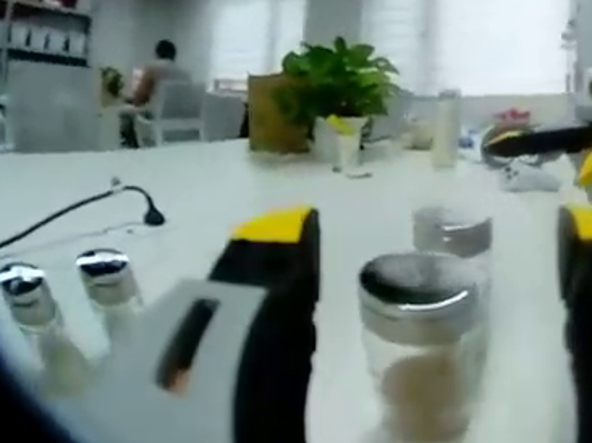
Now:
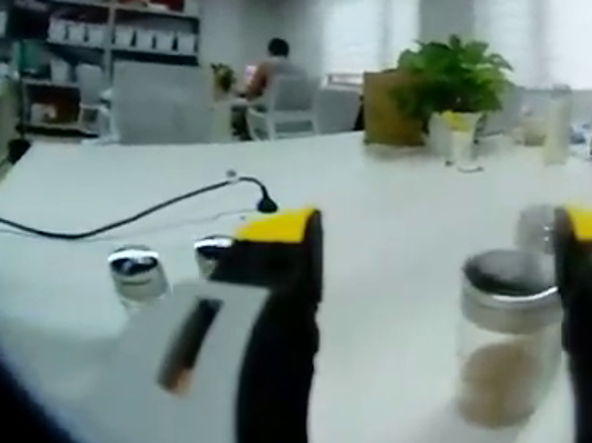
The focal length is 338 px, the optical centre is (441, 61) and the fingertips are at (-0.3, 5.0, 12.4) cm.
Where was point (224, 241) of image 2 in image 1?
[111, 256]
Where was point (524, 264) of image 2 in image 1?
[427, 268]
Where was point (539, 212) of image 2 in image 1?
[434, 214]
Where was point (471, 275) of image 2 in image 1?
[371, 284]
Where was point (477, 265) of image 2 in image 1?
[377, 273]
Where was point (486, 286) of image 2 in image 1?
[389, 295]
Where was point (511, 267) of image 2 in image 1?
[414, 272]
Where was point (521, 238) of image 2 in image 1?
[420, 240]
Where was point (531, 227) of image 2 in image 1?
[429, 228]
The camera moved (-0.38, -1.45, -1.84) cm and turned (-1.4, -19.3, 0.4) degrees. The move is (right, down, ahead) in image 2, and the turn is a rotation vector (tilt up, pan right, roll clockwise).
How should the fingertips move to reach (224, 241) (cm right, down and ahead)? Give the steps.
In image 1: (111, 256)
Lens distortion: too large to triangulate
Depth by eye ≈ 20.2 cm
Right of the camera ≈ -17.5 cm
Down from the camera ≈ 14.4 cm
Offset = (right, down, depth) - fingertips = (-17.5, 14.4, 20.2) - (-0.3, 5.0, 12.4) = (-17.2, 9.4, 7.8) cm
Would the fingertips close on that exact spot? no
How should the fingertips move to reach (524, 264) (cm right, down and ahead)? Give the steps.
In image 1: (427, 268)
Lens distortion: too large to triangulate
Depth by eye ≈ 15.5 cm
Right of the camera ≈ 4.5 cm
Down from the camera ≈ 10.9 cm
Offset = (right, down, depth) - fingertips = (4.5, 10.9, 15.5) - (-0.3, 5.0, 12.4) = (4.8, 5.9, 3.1) cm
Would the fingertips close on that exact spot? no
